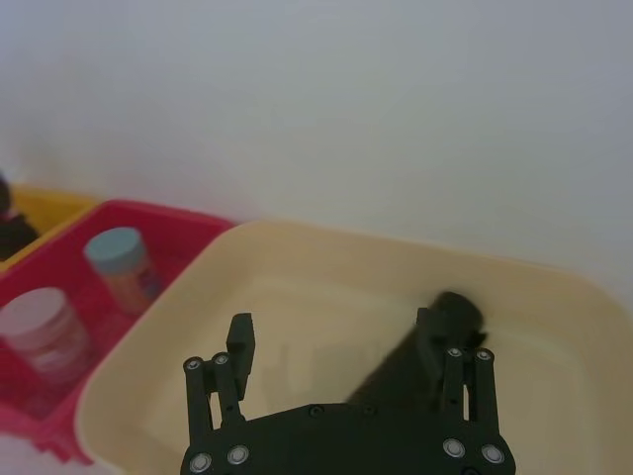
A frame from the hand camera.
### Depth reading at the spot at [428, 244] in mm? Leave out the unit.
362

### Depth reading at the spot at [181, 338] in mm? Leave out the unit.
349

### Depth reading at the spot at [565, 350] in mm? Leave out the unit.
348

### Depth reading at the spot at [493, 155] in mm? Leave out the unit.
305

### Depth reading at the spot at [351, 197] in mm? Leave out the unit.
371

